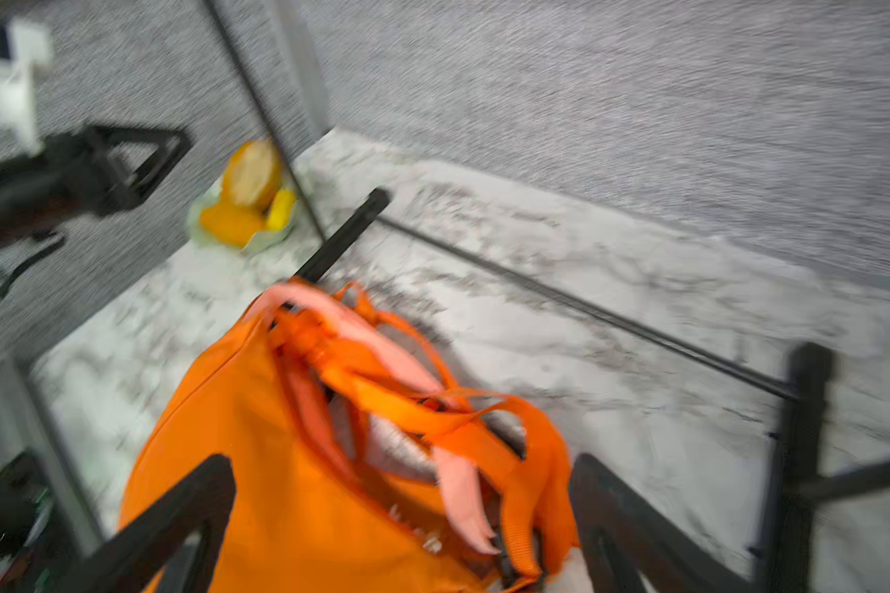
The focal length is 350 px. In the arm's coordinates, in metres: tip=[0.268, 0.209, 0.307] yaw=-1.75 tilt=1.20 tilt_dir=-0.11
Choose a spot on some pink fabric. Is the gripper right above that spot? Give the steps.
Pink fabric: at (455, 471)
Where the gripper would land: (454, 565)
Error right in the picture ≈ 0.005 m
Error up in the picture ≈ 0.067 m
Picture right, in the arm's axes = (cos(yaw), sin(yaw)) = (cos(-1.75), sin(-1.75)) = (-0.178, -0.984)
Picture up, in the arm's axes = (-sin(yaw), cos(yaw)) = (0.984, -0.178)
Move = error right × picture right + error up × picture up = 0.005 × (-0.178, -0.984) + 0.067 × (0.984, -0.178) = (0.065, -0.017) m
New position = tip + move = (0.268, 0.209) + (0.065, -0.017) = (0.333, 0.192) m
Length of the move = √(0.065² + (-0.017)²) = 0.067 m
Lined up (within 0.02 m)? 0.067 ≥ 0.02, so no
